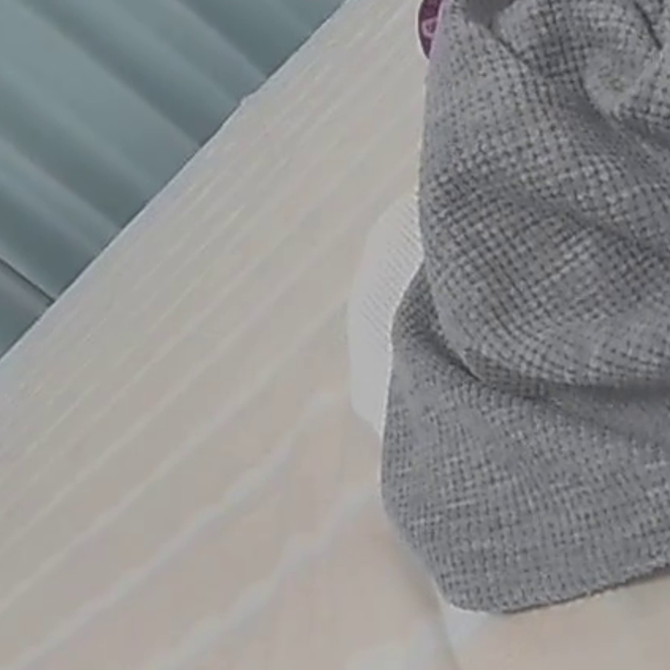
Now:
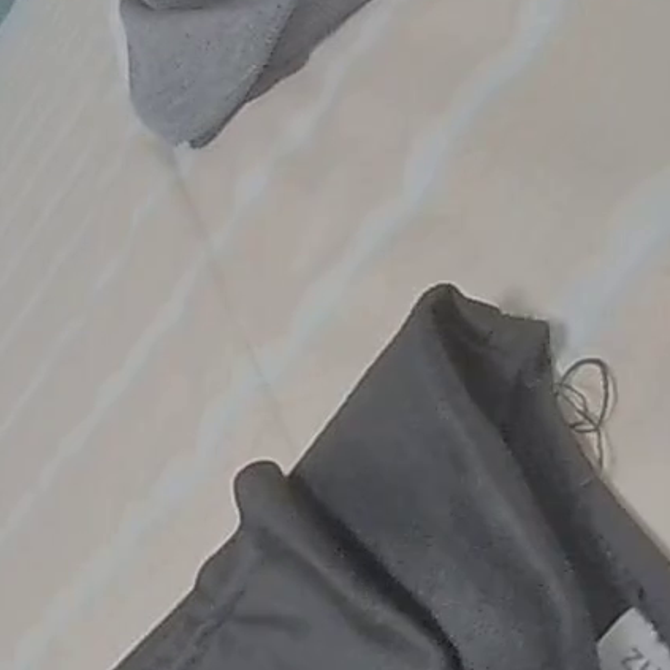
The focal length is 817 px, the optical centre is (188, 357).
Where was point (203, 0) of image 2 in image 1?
[584, 406]
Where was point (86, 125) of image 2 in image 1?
[269, 428]
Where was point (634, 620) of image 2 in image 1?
out of view
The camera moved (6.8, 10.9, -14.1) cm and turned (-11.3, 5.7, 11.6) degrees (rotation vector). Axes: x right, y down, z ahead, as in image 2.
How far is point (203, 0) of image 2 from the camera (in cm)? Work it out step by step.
In image 1: (584, 406)
Lens distortion: too large to triangulate
Depth ≈ 32.7 cm
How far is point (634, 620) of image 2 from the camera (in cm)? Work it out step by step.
In image 1: out of view, so can't triangulate
Depth ≈ 13.7 cm
